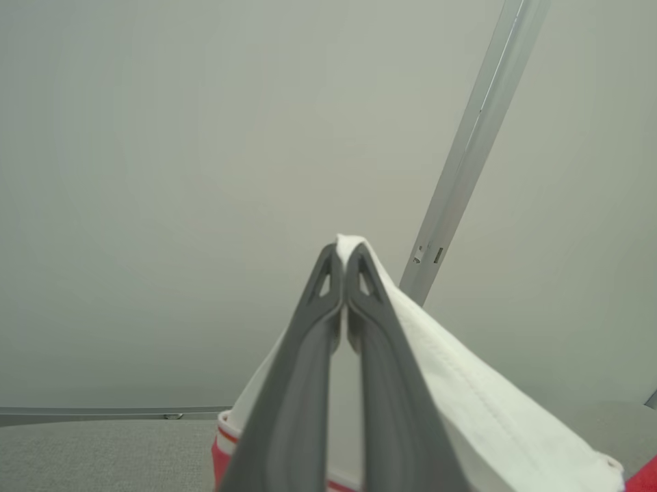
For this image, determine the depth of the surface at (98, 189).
47.5 centimetres

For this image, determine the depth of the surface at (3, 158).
43.0 centimetres

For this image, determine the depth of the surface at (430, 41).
48.5 centimetres

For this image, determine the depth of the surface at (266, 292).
61.1 centimetres

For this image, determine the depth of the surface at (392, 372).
6.6 centimetres

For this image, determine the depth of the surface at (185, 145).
47.4 centimetres

